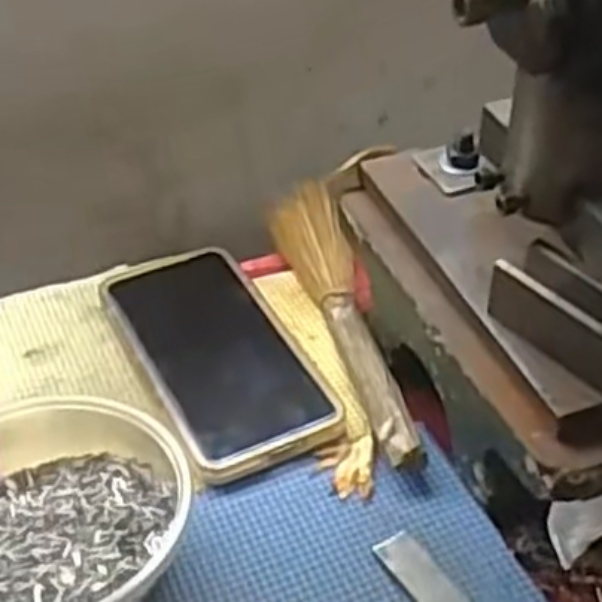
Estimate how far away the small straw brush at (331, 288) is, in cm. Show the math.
Edge pixels: (293, 192), (402, 464)
Actual size parallel to the image plane ≈ 15.6 cm
Size in the image = sqrt((402 - 293)^2 + (464 - 192)^2) = 293 px
Focal length ≈ 990 px
Depth = focal length * actual size / size in the image = 990 * 15.6 / 293 = 52.7 cm
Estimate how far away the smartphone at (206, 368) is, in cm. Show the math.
Edge pixels: (161, 257), (278, 464)
Actual size parallel to the image plane ≈ 12.1 cm
Size in the image = sqrt((278 - 161)^2 + (464 - 257)^2) = 238 px
Depth = focal length * actual size / size in the image = 990 * 12.1 / 238 = 50.3 cm
